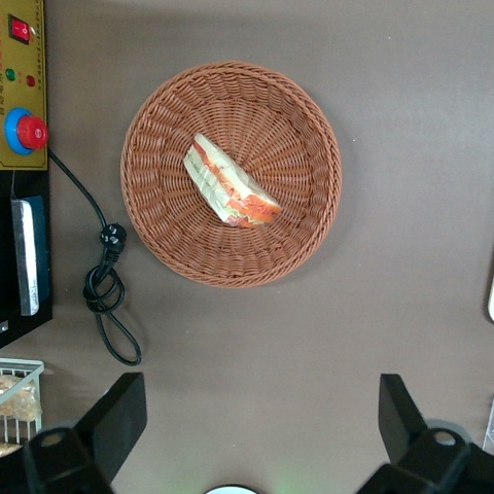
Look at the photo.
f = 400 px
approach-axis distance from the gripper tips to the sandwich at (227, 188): 315 millimetres.
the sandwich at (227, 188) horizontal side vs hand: Left.
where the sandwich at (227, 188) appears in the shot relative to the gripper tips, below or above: Above.
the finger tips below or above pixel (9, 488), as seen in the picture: Above.
